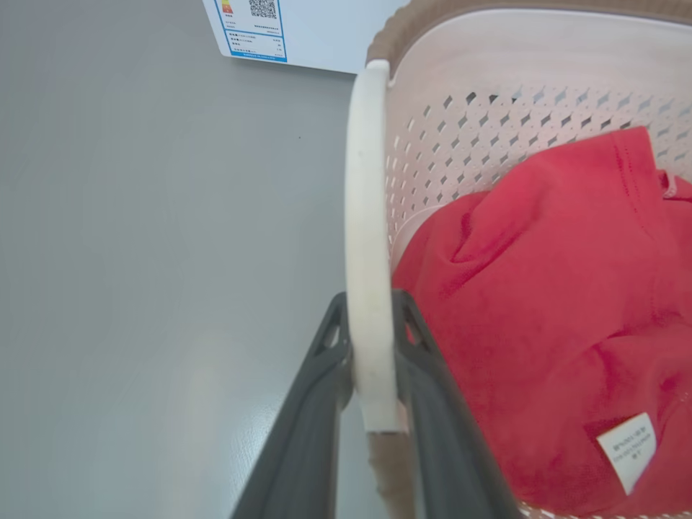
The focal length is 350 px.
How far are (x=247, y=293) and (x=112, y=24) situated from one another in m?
0.456

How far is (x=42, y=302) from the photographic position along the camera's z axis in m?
0.403

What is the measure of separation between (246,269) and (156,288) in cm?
9.8

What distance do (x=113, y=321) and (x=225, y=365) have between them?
5.07 inches

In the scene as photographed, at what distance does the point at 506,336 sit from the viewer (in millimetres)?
177

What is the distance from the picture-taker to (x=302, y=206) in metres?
0.448

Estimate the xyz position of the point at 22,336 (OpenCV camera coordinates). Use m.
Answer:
(-0.338, 0.082, 0.391)

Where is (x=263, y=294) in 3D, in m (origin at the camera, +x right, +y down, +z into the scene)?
(-0.091, 0.040, 0.413)

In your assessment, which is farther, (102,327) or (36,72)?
(36,72)

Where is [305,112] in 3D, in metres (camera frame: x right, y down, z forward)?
(-0.051, -0.196, 0.488)

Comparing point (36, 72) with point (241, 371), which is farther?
point (36, 72)

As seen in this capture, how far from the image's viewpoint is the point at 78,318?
1.307 ft

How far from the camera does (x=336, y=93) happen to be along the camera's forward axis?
1.621 ft

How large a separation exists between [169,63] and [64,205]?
23.7 cm

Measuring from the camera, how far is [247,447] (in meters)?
0.361

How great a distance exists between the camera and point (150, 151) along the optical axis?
1.545ft

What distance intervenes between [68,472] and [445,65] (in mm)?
472

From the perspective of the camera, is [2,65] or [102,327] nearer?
[102,327]

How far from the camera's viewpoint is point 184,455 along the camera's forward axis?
355 mm

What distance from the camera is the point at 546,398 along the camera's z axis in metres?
0.168
